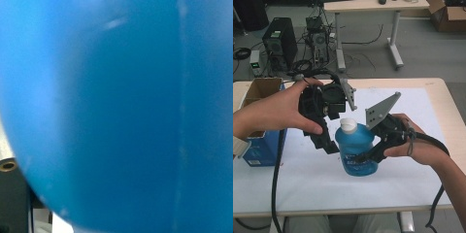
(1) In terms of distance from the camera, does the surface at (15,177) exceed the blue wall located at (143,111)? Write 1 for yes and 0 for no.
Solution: 1
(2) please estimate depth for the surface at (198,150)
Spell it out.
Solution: Two inches
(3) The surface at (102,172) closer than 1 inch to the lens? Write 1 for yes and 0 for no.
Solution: 0
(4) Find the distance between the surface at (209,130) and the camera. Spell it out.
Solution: Two inches
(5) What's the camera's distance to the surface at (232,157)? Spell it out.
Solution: Two inches
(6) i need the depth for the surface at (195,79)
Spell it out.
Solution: Two inches
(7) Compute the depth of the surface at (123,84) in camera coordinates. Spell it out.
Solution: Two inches
